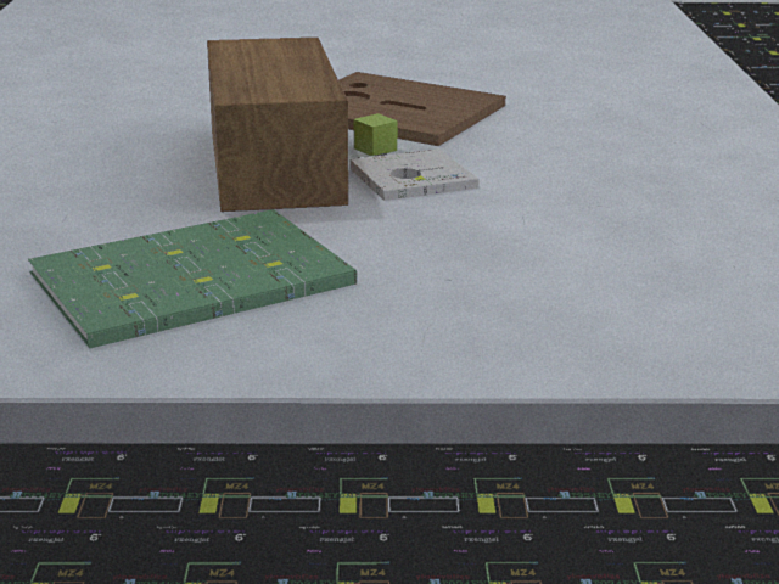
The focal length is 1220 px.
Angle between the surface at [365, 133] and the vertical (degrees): 0
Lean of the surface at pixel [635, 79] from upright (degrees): 90
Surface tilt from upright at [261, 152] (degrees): 0
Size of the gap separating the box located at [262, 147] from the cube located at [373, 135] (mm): 23
